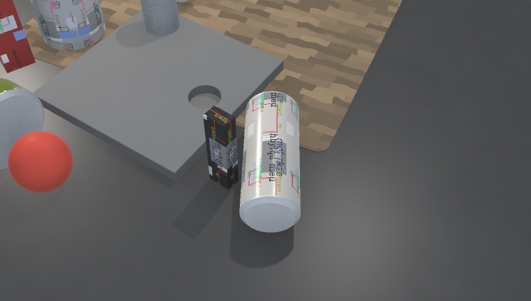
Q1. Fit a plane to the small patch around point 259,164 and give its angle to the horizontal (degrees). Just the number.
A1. 22

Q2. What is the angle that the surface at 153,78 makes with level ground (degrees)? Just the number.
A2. 0

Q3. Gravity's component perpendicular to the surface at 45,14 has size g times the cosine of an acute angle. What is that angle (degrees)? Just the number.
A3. 90

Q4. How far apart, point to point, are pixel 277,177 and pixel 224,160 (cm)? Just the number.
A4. 5.6

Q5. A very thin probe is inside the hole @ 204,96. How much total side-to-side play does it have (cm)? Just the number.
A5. 3.5

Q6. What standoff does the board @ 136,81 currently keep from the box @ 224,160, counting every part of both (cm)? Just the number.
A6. 2.4

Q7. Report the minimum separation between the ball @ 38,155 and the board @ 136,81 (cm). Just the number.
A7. 4.0

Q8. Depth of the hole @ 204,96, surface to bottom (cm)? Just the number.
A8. 1.2

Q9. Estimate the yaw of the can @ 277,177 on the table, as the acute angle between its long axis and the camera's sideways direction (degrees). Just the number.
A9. 89

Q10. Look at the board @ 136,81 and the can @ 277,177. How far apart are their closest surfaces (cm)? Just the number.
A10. 1.8

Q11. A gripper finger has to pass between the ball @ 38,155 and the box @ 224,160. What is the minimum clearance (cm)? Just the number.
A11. 12.7

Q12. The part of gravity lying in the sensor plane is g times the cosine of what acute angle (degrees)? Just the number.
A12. 49

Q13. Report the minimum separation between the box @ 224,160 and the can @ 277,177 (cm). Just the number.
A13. 0.5

